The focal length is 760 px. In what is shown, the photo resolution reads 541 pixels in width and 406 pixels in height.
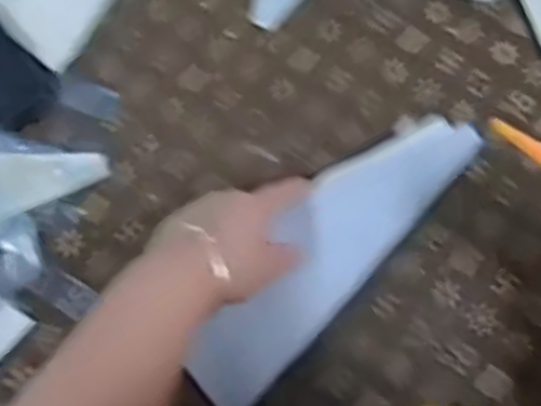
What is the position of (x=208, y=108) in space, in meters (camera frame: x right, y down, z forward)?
(-0.050, -0.077, 0.620)

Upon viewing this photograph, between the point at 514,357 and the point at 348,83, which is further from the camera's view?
the point at 348,83

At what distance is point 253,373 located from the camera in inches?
21.40

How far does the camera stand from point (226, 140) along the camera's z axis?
614 mm

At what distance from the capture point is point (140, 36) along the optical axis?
0.633 m

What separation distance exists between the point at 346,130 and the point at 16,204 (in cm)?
26.8

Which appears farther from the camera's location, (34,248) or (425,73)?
(425,73)

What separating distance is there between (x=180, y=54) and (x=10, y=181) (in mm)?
173

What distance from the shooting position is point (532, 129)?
2.056 ft

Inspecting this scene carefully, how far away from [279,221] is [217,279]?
0.104 meters

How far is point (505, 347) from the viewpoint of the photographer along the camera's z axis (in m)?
0.574

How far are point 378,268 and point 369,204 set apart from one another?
0.050m

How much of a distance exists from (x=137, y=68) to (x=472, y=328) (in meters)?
0.335

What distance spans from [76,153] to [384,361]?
289 mm

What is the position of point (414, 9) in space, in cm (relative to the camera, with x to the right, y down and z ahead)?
(12.1, -16.4, 65.0)

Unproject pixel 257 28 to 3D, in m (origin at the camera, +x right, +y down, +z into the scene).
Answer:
(-0.011, -0.146, 0.638)

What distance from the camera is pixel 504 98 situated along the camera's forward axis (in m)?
0.633

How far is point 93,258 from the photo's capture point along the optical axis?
58.1cm

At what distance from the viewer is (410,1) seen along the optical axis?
0.651m

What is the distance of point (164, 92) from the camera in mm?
620
